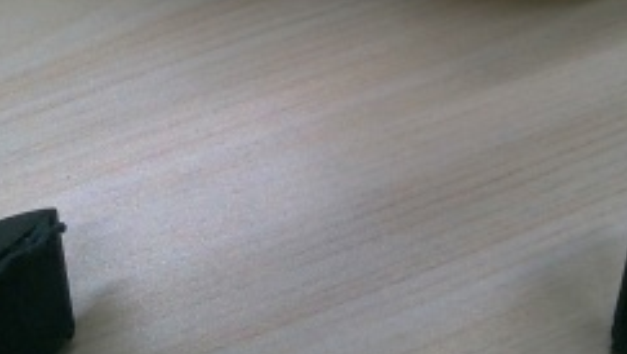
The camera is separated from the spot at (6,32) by one hundred twenty-five millimetres.
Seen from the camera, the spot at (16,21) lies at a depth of one hundred twenty-seven millimetres.
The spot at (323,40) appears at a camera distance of one hundred twenty-eight millimetres.
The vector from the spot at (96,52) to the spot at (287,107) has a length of forty-five millimetres.
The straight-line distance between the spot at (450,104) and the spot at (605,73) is thirty-six millimetres.
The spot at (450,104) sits one hundred twenty millimetres from the camera.
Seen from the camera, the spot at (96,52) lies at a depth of one hundred twenty-four millimetres.
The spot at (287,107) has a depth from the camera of one hundred eighteen millimetres.
